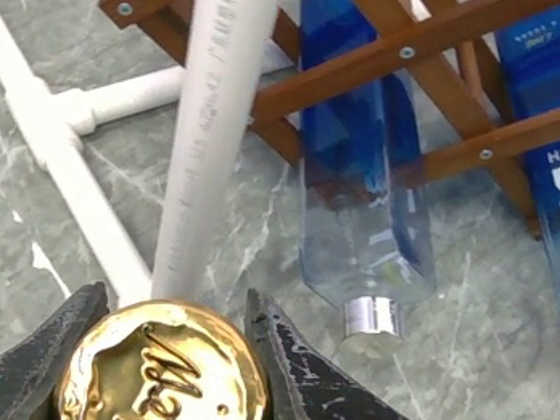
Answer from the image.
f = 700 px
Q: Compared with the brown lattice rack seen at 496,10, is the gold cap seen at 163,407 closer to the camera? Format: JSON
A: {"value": true}
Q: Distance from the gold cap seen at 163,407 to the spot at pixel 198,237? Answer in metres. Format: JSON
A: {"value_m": 0.219}
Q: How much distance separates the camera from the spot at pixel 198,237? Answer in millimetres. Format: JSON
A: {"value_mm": 301}
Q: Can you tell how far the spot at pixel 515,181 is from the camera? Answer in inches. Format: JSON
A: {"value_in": 19.2}
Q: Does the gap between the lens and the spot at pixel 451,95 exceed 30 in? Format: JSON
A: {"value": false}
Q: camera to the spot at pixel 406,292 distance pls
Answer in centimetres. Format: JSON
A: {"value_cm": 38.5}
